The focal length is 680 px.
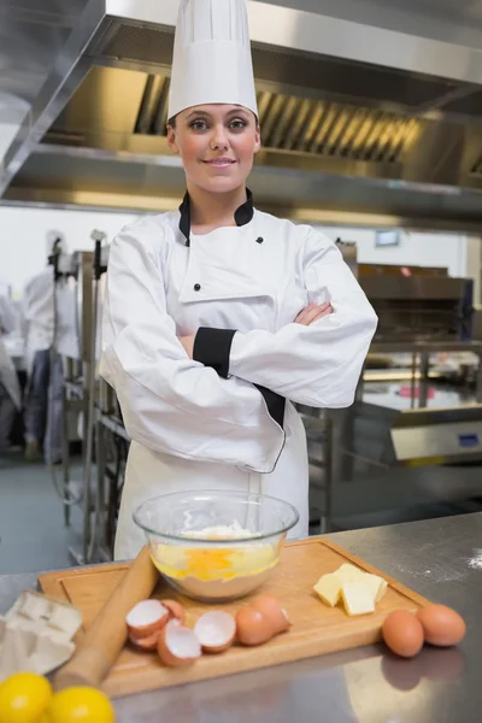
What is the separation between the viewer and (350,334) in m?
1.22

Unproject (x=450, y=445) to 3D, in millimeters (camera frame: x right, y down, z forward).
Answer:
(858, 344, 2787)

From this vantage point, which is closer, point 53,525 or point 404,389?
point 404,389

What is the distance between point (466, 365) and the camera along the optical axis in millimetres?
3305

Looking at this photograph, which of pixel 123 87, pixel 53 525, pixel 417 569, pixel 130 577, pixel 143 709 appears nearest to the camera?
pixel 143 709

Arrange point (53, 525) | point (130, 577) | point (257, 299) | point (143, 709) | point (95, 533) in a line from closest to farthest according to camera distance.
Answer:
1. point (143, 709)
2. point (130, 577)
3. point (257, 299)
4. point (95, 533)
5. point (53, 525)

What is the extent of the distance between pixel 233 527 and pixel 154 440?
331mm

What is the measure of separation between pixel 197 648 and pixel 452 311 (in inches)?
109

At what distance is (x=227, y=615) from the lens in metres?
0.76

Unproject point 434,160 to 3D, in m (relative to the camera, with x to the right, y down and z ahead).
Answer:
(0.90, -0.93, 3.15)

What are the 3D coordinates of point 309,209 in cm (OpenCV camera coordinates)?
(41, -92, 409)

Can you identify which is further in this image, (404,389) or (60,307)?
(60,307)

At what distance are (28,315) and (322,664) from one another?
470 centimetres

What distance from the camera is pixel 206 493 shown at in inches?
40.4

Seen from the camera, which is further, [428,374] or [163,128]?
[428,374]

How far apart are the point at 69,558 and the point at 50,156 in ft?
6.04

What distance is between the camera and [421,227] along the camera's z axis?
4.43m

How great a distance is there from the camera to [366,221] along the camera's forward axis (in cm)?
433

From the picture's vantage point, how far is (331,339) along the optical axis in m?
1.20

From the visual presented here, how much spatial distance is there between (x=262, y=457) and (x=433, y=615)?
0.51m

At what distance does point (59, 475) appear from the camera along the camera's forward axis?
187 inches

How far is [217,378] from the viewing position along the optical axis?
1.17 metres

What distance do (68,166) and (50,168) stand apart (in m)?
0.10
